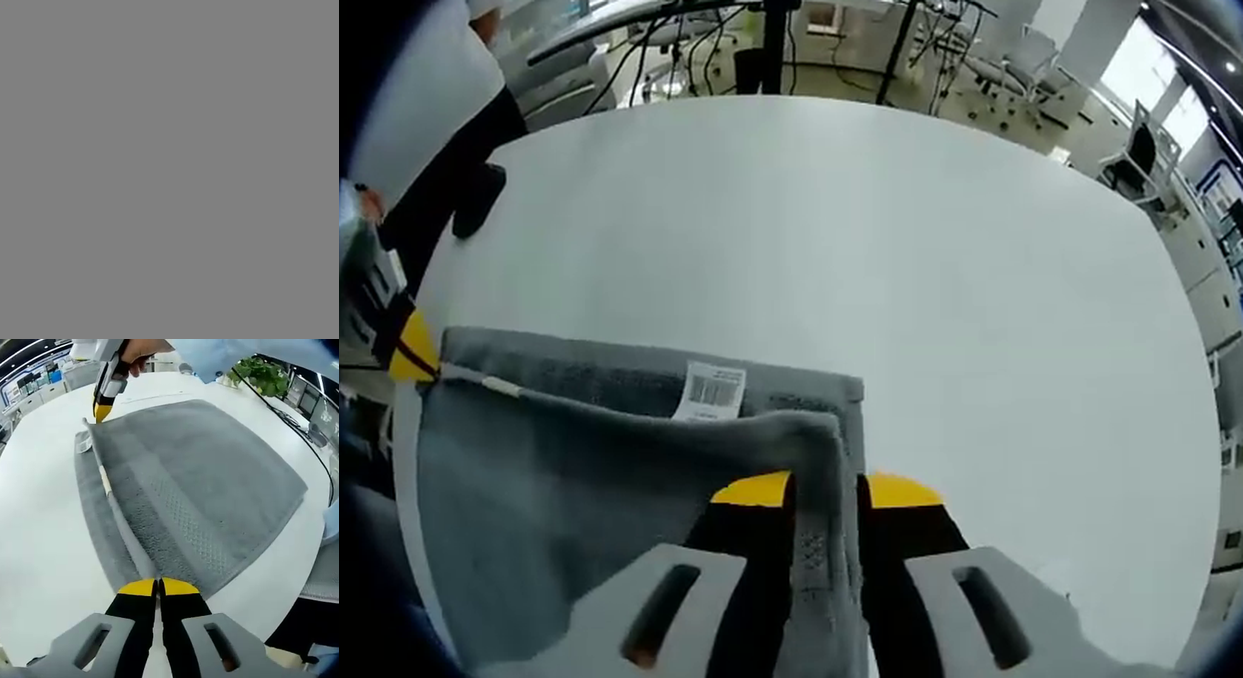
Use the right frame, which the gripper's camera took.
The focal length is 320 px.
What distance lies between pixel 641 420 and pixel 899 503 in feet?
0.384

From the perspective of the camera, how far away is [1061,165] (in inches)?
11.92

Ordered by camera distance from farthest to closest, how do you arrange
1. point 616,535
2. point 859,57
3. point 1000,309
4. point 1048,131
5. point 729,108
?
point 1048,131 > point 859,57 > point 729,108 > point 1000,309 > point 616,535

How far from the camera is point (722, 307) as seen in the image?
0.178 m

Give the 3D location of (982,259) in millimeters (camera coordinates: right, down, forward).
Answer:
(143, -60, 207)

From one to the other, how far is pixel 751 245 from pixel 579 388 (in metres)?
0.135

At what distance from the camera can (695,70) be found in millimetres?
1616

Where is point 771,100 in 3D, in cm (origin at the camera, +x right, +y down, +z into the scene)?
(-2.5, -24.6, 26.9)

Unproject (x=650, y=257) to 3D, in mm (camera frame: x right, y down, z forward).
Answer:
(-90, -51, 188)

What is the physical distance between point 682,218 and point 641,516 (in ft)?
0.605

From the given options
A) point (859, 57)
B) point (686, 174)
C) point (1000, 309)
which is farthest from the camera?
point (859, 57)

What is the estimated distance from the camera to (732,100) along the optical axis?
26.7cm

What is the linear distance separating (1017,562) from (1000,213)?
27.8 cm

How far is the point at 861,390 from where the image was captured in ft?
0.540

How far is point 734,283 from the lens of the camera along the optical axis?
0.185 meters

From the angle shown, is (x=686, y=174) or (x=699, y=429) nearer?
(x=699, y=429)

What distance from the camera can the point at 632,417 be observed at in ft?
0.460

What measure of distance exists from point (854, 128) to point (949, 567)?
327 millimetres

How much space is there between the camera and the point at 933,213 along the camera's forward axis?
21.9 centimetres

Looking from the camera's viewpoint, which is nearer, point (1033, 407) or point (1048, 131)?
point (1033, 407)

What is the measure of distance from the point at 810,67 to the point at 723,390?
253.9cm

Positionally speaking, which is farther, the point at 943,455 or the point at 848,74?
the point at 848,74

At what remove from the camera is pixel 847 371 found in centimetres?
16.9
